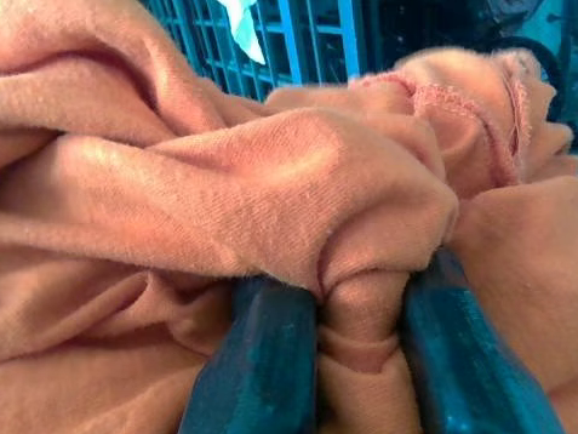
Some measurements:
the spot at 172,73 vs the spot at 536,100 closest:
the spot at 172,73
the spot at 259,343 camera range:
64 millimeters
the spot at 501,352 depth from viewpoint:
62 millimeters
